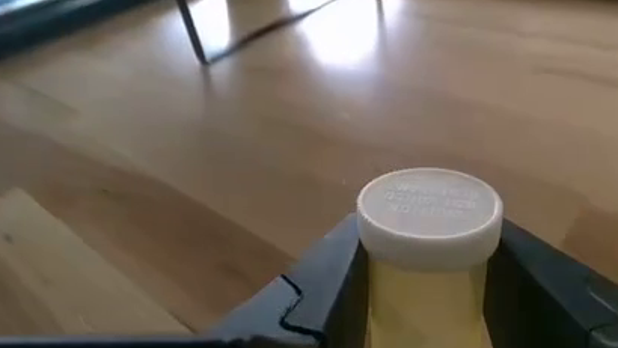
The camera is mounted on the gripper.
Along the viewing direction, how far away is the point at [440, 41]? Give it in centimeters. 32.9 centimeters
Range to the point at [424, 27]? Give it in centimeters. 35.3 centimeters
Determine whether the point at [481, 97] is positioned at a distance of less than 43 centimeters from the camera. Yes
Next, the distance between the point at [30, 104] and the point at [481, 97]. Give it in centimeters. 30.8 centimeters
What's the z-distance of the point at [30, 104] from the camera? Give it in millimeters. 369 millimeters
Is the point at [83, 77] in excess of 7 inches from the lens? Yes
